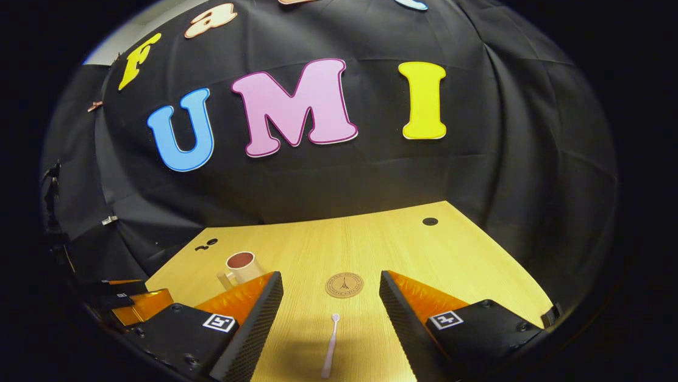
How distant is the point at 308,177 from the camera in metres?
0.65

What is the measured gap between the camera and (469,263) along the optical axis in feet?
1.20

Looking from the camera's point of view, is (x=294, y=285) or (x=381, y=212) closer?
(x=294, y=285)

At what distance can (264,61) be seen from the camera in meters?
0.44

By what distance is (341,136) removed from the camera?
0.58 m

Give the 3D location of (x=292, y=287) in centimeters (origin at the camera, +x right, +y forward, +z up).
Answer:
(-10.6, 41.4, -26.5)

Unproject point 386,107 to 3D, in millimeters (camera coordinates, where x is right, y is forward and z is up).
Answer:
(153, 547, 291)

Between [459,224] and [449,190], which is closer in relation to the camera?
[459,224]

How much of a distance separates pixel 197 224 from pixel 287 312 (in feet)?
2.27

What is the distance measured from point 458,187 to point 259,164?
75.6 cm

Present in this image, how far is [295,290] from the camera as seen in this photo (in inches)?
15.91

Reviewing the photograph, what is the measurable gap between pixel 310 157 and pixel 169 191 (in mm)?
638

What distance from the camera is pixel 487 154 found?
0.59 meters

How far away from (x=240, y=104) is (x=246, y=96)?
36mm

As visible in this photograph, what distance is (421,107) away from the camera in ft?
1.78

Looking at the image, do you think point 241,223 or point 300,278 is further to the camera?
point 241,223

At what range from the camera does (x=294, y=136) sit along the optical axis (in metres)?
0.57

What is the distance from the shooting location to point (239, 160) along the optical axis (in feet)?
1.93

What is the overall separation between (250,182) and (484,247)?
0.77m

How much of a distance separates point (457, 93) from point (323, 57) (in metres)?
0.47

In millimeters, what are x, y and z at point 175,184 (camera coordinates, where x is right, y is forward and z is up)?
(-664, 599, 27)
